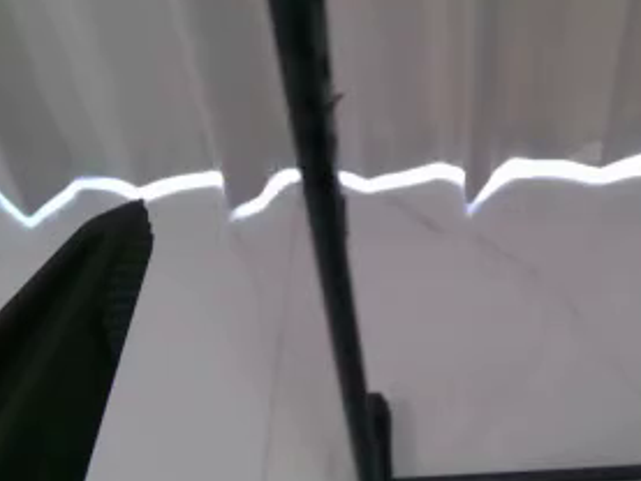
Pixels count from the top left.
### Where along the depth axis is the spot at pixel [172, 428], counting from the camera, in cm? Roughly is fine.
Close to 105 centimetres.

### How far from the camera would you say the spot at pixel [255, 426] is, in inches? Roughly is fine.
The spot at pixel [255, 426] sits about 41 inches away.

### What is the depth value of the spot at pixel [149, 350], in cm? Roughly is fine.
Depth: 116 centimetres.

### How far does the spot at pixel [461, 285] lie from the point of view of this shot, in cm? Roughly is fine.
That's 118 centimetres.

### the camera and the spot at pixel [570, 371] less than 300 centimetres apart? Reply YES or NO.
YES.

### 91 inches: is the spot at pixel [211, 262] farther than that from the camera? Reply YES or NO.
NO.

